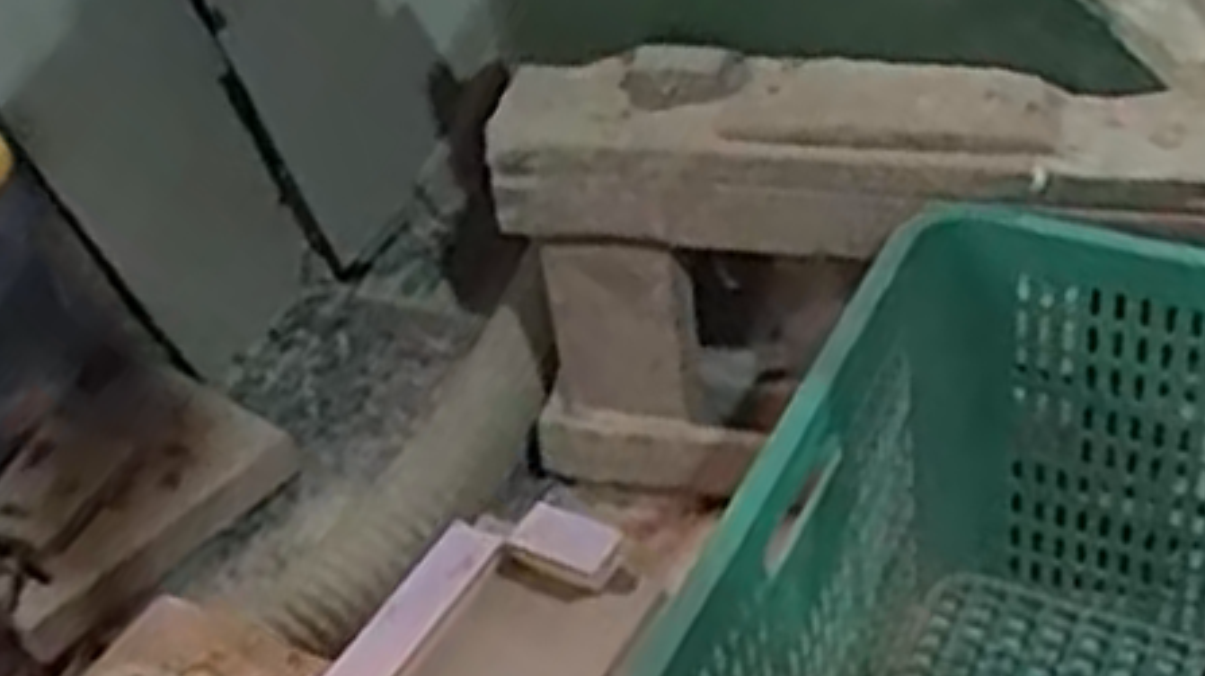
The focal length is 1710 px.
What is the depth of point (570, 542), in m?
0.495
